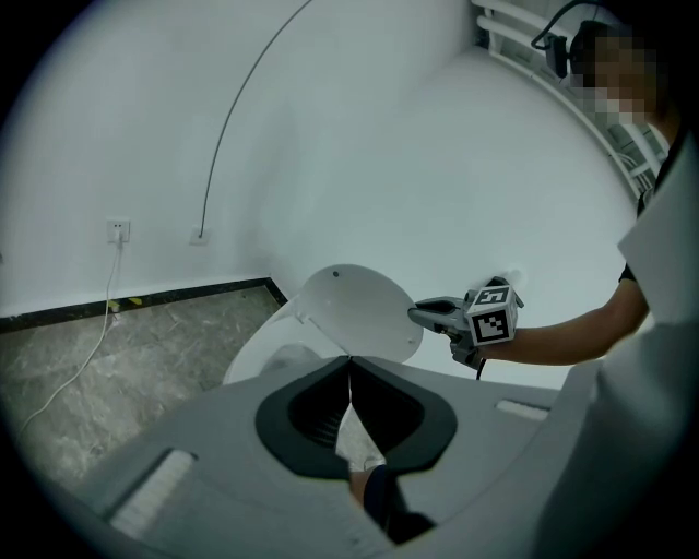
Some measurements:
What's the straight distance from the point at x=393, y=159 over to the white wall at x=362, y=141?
Roughly 23.3 cm
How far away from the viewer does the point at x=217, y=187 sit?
Roughly 49.9 cm
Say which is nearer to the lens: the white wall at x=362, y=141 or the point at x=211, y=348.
The point at x=211, y=348
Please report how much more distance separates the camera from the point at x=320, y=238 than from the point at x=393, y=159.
Roughly 23.6 cm
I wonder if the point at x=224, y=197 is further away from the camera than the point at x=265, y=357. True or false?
True
